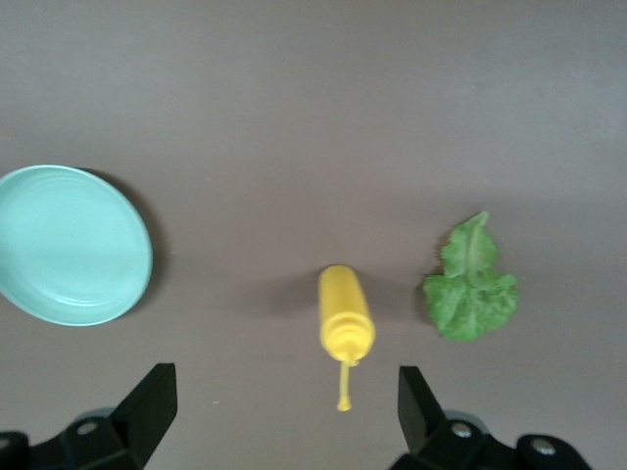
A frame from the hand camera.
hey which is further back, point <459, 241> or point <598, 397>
Point <598, 397>.

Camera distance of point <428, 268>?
0.475 metres.

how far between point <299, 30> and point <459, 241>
0.300 metres.

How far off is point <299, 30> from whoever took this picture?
0.398 metres.

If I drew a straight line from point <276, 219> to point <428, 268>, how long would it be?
0.199 metres.

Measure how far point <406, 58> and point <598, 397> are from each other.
0.532 metres.

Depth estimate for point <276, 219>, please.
0.456 metres.

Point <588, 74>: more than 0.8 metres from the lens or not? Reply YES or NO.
NO.

